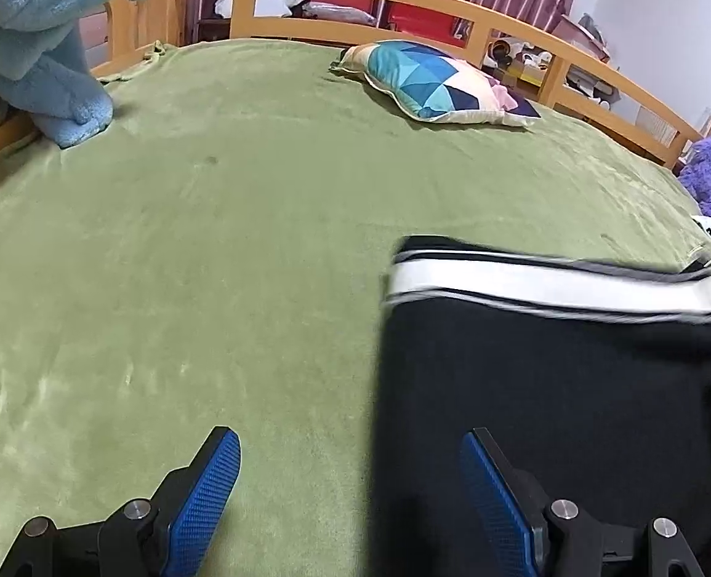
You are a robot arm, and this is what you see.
From the lens, the surface at (308, 185) is about 0.380 meters away.
Looking at the surface at (535, 97) and the surface at (28, 296), what sits nearer the lens is the surface at (28, 296).
In this photo, of the surface at (278, 488) and the surface at (616, 349), the more distant one is the surface at (616, 349).
